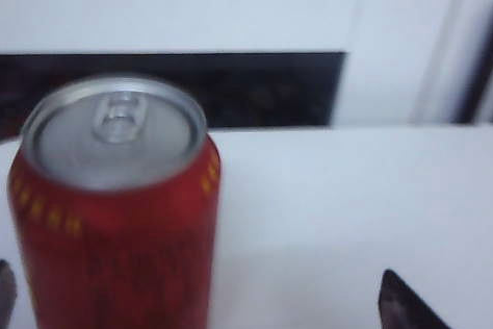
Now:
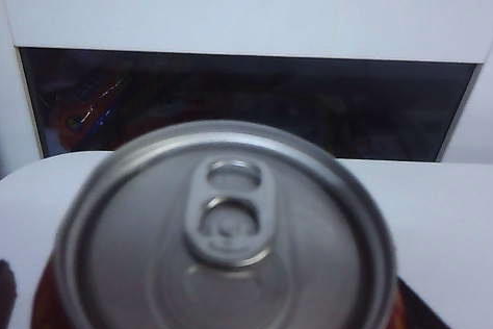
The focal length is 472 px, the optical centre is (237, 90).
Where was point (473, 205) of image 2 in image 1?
[340, 156]
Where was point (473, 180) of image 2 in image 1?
[343, 139]
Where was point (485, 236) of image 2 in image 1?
[345, 176]
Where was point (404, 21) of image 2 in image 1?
[283, 21]
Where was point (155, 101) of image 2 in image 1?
hidden
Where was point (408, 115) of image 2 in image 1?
[298, 95]
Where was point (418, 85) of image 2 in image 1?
[302, 71]
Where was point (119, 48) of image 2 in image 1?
[59, 52]
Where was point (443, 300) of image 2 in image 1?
[308, 218]
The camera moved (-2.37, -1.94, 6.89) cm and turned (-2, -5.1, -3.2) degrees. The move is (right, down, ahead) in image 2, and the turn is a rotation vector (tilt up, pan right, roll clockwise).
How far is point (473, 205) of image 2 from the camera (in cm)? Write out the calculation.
Match in image 1: (340, 156)
Lens distortion: small
Corrected for the turn = (340, 156) rotated by (2, 5.1, 3.2) degrees = (381, 148)
Disparity in x = 381 − 473 = -92 px
Pixels from centre = 381 − 237 = 144 px
Depth = (focal length × move right − pixels from centre × move ahead) / disparity = (472 × (-2.37) − 144 × 6.89) / (-92) = (-1118.64 − 992.16) / (-92) = -2110.8 / (-92) = 22.9 cm
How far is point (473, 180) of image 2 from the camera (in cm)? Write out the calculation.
Match in image 1: (343, 139)
Lens distortion: small
Corrected for the turn = (343, 139) rotated by (2, 5.1, 3.2) degrees = (385, 131)
Disparity in x = 385 − 473 = -88 px
Pixels from centre = 385 − 237 = 148 px
Depth = (focal length × move right − pixels from centre × move ahead) / disparity = (472 × (-2.37) − 148 × 6.89) / (-88) = (-1118.64 − 1019.72) / (-88) = -2138.36 / (-88) = 24.3 cm
